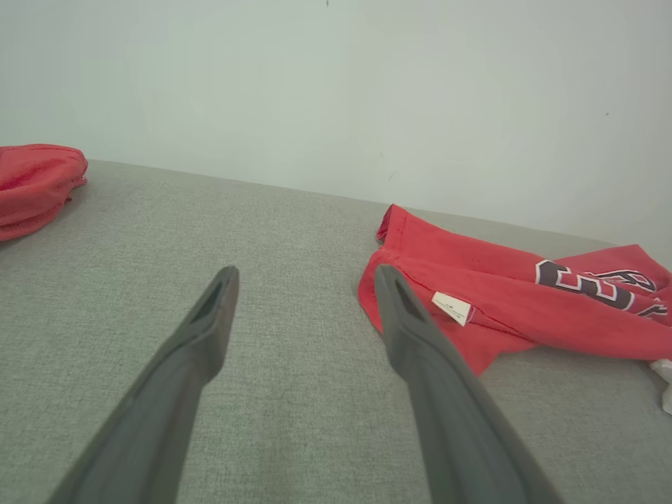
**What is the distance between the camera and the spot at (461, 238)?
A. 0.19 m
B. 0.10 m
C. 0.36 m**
C. 0.36 m

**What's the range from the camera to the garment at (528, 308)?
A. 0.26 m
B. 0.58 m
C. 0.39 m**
A. 0.26 m

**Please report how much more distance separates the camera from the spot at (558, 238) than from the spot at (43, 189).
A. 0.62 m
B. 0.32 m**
B. 0.32 m

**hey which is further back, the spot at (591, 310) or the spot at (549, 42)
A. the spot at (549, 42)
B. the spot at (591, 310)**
A. the spot at (549, 42)

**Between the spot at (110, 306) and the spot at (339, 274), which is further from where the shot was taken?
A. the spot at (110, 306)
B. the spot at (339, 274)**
B. the spot at (339, 274)

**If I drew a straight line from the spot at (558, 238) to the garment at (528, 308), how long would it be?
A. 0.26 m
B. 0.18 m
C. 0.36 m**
C. 0.36 m

